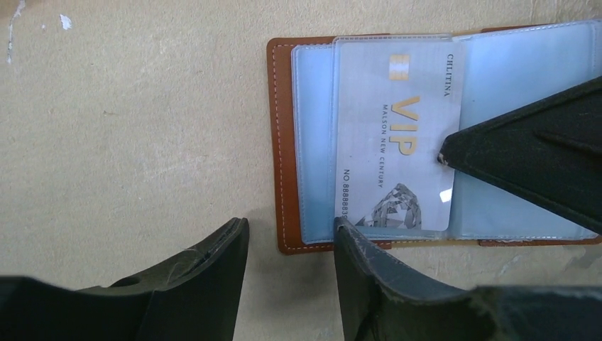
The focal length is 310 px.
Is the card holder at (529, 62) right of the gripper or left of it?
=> right
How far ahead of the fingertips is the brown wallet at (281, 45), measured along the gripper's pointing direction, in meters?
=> 0.063 meters
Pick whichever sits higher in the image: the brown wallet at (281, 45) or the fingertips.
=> the brown wallet at (281, 45)
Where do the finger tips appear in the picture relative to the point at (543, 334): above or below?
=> above
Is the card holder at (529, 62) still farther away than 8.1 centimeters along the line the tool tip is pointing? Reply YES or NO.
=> NO
